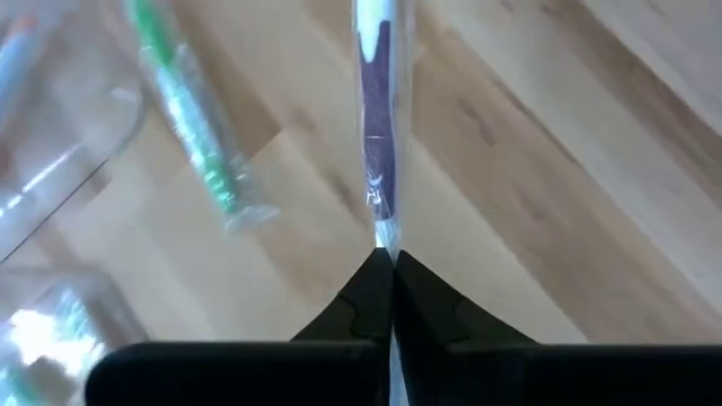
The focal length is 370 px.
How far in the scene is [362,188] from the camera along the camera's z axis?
0.541 ft

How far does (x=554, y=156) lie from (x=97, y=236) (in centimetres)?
22.8

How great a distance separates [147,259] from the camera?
0.613 feet

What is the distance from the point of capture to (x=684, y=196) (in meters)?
0.139

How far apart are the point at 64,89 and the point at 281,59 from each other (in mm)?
128

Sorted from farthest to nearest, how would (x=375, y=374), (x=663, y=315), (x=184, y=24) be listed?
1. (x=184, y=24)
2. (x=663, y=315)
3. (x=375, y=374)

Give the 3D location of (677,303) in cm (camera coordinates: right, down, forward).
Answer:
(12.1, 3.8, 13.9)

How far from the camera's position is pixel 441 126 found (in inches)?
6.23

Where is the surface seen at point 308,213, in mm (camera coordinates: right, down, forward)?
(-25, 3, 170)

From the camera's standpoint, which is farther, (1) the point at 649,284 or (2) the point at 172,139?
(2) the point at 172,139

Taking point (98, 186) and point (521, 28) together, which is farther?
point (98, 186)

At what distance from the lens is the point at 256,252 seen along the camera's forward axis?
17.5cm

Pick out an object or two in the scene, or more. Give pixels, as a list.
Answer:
- purple toothbrush [376, 134]

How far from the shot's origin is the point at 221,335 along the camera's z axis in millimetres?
177

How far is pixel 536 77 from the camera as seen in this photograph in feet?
0.494

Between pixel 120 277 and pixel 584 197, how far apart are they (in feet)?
0.739

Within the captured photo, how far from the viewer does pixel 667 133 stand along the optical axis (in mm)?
141

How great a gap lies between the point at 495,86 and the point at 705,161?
8.3 centimetres
